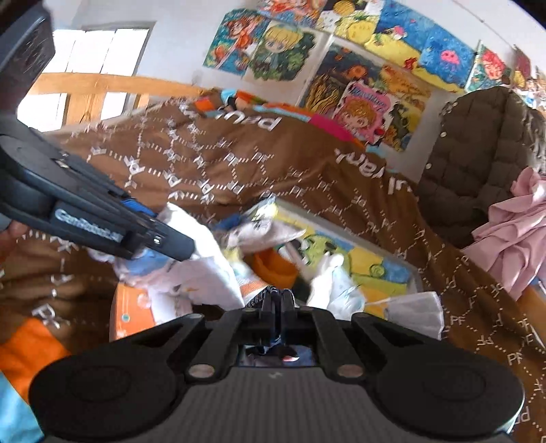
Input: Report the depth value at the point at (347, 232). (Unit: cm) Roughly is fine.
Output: About 51 centimeters
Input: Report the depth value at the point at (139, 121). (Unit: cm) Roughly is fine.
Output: About 52 centimeters
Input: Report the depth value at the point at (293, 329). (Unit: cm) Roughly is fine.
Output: About 9 centimeters
